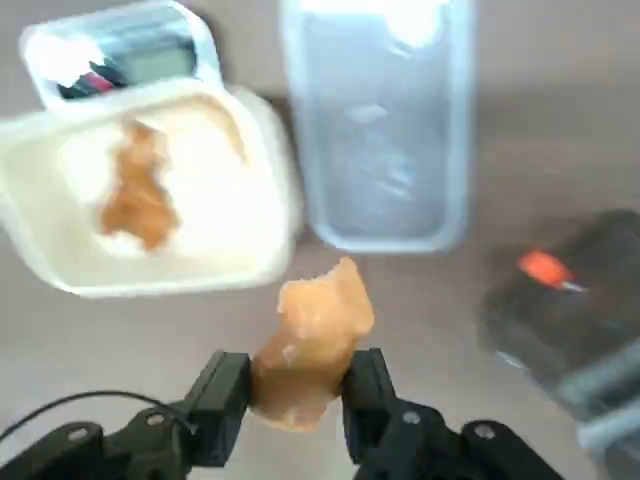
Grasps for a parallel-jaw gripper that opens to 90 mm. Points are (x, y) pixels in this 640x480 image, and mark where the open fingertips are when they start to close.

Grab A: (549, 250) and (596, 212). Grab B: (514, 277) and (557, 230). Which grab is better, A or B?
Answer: B

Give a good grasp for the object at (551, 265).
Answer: [[523, 277], [564, 241]]

